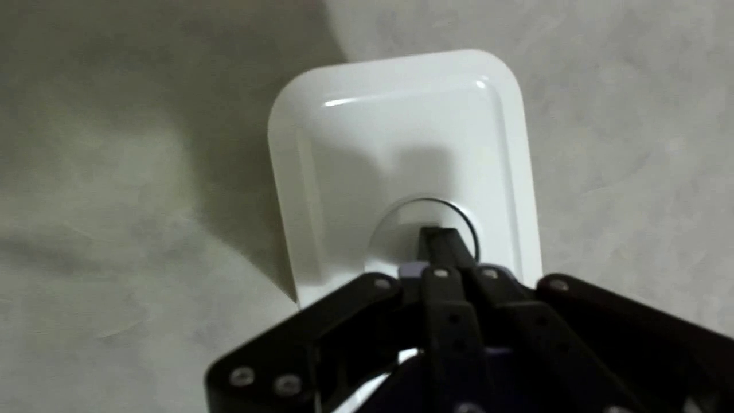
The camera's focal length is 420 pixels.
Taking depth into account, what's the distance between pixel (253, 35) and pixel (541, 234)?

28.7 cm

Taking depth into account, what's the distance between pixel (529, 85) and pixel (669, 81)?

15.3 cm

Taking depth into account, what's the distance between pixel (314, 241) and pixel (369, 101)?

5.7 cm

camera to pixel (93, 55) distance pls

26.7 cm

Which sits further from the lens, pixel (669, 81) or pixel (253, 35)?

pixel (669, 81)

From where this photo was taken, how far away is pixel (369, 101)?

15.9 cm

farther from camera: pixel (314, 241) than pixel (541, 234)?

no

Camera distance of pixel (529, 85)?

35.5 cm

